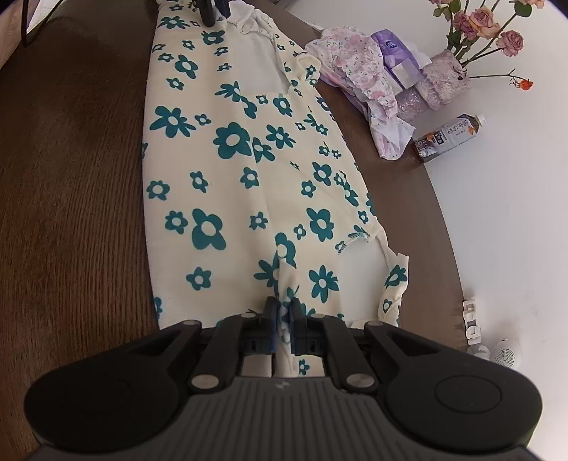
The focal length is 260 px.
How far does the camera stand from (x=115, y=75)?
15.6 centimetres

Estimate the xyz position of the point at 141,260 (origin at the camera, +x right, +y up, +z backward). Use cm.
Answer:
(-8.2, -1.2, -13.7)

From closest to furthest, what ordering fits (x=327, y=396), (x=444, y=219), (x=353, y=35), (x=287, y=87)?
(x=327, y=396), (x=287, y=87), (x=353, y=35), (x=444, y=219)

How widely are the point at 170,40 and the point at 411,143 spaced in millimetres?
622

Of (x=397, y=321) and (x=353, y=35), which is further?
(x=353, y=35)

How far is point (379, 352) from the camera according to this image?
0.072m

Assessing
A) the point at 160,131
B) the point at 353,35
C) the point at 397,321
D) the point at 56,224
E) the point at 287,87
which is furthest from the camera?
the point at 353,35

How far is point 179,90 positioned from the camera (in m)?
0.175

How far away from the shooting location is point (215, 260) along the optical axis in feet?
0.490

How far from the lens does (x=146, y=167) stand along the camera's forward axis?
0.148 metres

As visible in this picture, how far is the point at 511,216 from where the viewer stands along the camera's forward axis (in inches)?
17.27

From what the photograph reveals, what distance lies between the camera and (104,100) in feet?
0.476

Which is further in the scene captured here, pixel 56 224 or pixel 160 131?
pixel 160 131

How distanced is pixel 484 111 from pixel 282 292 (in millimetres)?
717

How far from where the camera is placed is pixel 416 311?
0.322 m

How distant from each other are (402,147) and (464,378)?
474 mm

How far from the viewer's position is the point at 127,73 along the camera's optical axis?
0.535ft

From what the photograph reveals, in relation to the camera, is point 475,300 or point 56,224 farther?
point 475,300

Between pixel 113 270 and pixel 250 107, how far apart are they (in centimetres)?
19.3

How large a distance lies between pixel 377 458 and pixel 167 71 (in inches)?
9.96

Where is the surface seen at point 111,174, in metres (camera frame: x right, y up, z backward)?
(-0.109, 0.041, -0.139)

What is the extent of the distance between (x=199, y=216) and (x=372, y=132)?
364mm

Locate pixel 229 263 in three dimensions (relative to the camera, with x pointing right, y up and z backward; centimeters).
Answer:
(-3.1, -1.4, -15.0)
